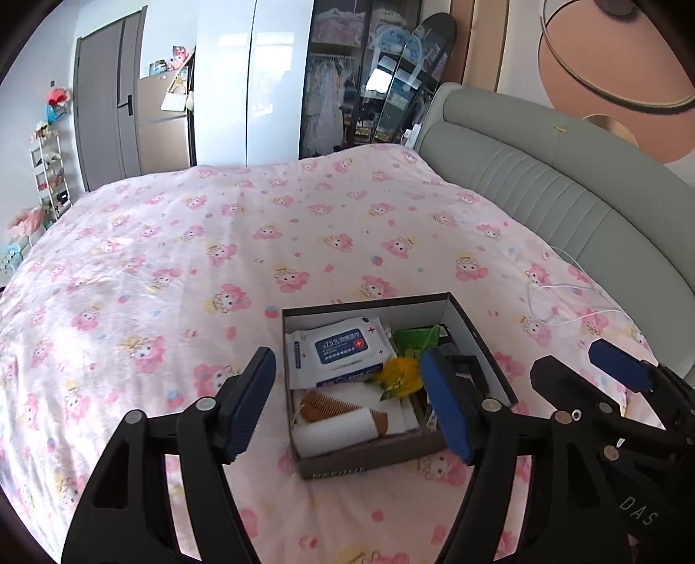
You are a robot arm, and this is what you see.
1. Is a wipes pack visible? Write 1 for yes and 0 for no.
1
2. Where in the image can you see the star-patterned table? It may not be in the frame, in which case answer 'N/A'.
N/A
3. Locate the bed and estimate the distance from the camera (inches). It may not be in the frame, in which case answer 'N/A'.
(183, 260), 22.7 in
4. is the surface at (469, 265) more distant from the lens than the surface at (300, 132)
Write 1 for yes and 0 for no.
0
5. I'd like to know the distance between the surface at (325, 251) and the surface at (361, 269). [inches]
Looks like 4.4 in.
